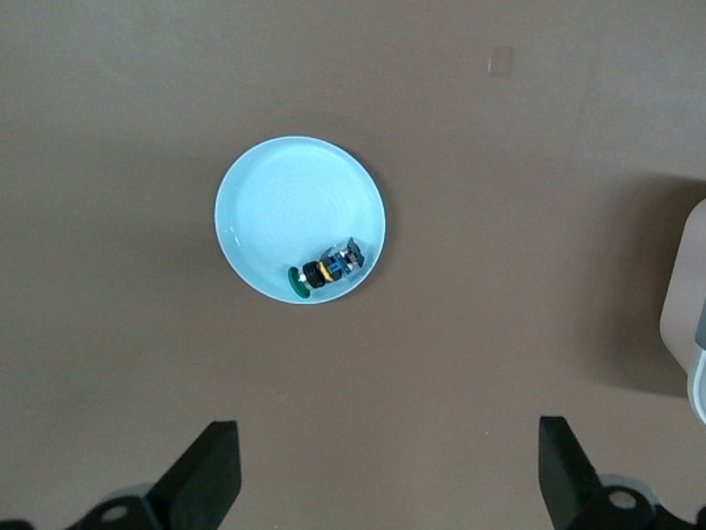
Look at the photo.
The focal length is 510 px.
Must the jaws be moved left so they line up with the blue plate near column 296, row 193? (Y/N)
Y
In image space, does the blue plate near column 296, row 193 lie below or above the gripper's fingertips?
above
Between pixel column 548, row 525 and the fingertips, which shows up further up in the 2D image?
the fingertips
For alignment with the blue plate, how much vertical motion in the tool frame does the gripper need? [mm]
73 mm up
